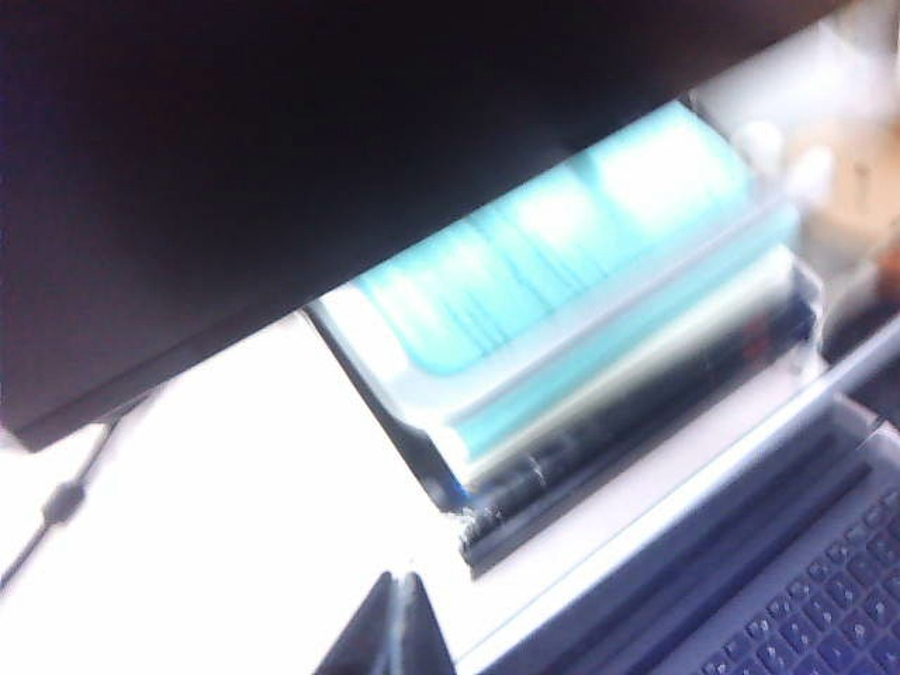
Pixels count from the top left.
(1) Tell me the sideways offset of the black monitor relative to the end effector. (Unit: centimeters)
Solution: 5.0 cm to the left.
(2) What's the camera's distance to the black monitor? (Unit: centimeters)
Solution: About 15.1 cm.
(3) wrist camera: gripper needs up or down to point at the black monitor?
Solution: Up.
